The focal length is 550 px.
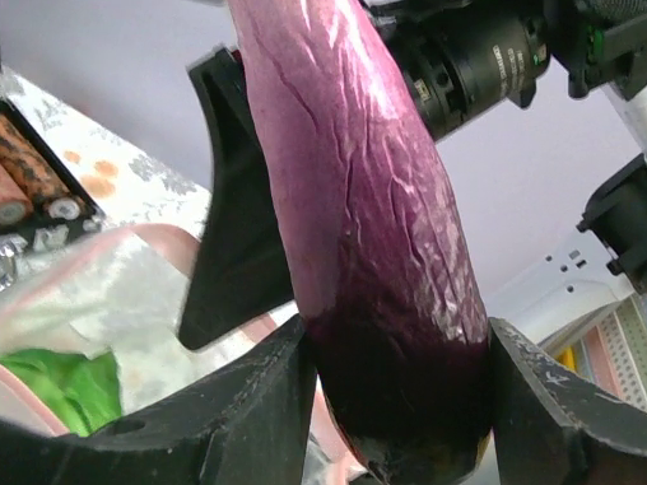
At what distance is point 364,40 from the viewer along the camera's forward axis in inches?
4.69

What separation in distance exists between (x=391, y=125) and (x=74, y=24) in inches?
30.61

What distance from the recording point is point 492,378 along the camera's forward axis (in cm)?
12.6

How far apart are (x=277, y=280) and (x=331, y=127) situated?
138 mm

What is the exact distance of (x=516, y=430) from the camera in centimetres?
9.9

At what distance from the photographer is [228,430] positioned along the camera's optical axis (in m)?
0.076

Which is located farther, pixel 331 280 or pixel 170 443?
pixel 331 280

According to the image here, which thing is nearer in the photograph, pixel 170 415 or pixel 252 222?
pixel 170 415

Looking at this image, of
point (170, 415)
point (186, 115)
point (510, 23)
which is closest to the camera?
point (170, 415)

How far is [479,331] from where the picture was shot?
0.122 m

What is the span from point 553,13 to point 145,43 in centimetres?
64.9

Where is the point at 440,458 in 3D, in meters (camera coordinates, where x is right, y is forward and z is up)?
(0.028, 0.125, -0.051)

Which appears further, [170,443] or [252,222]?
[252,222]

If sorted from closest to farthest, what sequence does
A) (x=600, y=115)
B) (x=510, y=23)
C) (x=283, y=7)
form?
1. (x=283, y=7)
2. (x=510, y=23)
3. (x=600, y=115)

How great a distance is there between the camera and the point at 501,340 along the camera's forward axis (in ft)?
0.386

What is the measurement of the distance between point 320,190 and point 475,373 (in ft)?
0.179

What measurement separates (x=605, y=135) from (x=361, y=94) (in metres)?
0.663

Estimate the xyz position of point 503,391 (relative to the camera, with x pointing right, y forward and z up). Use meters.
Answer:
(0.039, 0.112, -0.032)

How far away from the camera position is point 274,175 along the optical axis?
0.125 m

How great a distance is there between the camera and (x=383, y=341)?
0.120 meters

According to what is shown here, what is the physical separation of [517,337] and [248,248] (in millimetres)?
143

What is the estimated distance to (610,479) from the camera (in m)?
0.052

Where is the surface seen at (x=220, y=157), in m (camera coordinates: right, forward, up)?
(-0.039, 0.222, 0.033)
